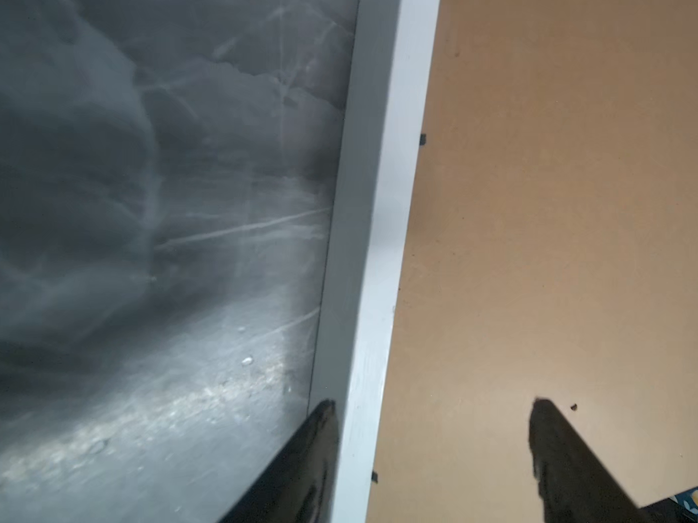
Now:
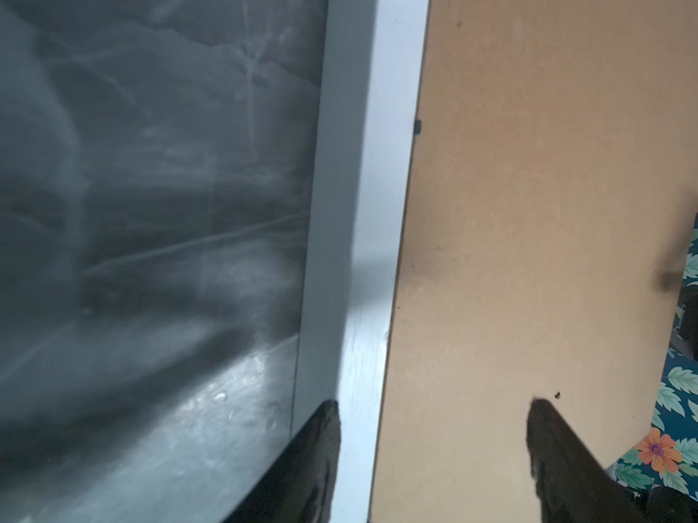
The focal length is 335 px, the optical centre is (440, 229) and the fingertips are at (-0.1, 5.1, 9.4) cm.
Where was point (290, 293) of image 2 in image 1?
[307, 277]
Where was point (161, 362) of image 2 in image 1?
[204, 325]
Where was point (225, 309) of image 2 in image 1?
[256, 286]
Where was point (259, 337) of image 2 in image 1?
[281, 312]
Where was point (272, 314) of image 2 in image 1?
[292, 293]
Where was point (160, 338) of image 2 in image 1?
[205, 305]
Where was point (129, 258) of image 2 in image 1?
[187, 240]
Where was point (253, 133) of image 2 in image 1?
[282, 144]
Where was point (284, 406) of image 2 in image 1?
[298, 374]
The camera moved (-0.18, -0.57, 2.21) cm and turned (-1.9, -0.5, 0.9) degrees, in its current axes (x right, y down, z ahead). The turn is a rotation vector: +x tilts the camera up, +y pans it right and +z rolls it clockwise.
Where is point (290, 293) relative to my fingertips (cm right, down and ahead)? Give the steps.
Match in image 1: (307, 277)
Lens distortion: small
Without the rotation = (307, 277) rotated by (1.9, 0.5, -0.9) degrees = (312, 268)
Parallax in y = 268 - 293 = -25 px
Pixels from centre = 268 - 229 = 39 px
Depth = (focal length * move down - pixels from centre * move ahead) / parallax = (335 * (-0.57) - 39 * 2.21) / (-25) = (-190.95 - 86.19) / (-25) = -277.14 / (-25) = 11.1 cm
Right of the camera = (x - centre x) * depth / focal length = (290 - 440) * 11.1 / 335 = -5.0 cm
Down from the camera = (y - centre y) * depth / focal length = (293 - 229) * 11.1 / 335 = 2.1 cm
Offset = (right, down, depth) - fingertips = (-5.0, 2.1, 11.1) - (-0.1, 5.1, 9.4) = (-4.9, -3.0, 1.7) cm
If I closed now, would that point be between the fingertips? no
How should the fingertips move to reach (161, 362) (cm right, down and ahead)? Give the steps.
Match in image 1: (204, 325)
Lens distortion: small
Without the rotation = (204, 325) rotated by (1.9, 0.5, -0.9) degrees = (212, 316)
Parallax in x = 212 - 161 = 51 px
Pixels from centre = 212 - 440 = -228 px
Depth = (focal length * move right - pixels from centre * move ahead) / parallax = (335 * (-0.18) - (-228) * 2.21) / 51 = (-60.3 - (-503.88)) / 51 = 443.58 / 51 = 8.7 cm
Right of the camera: about -7.3 cm
Down from the camera: about 3.2 cm
Offset = (right, down, depth) - fingertips = (-7.3, 3.2, 8.7) - (-0.1, 5.1, 9.4) = (-7.2, -1.9, -0.7) cm
If I closed now, would that point be between the fingertips? no
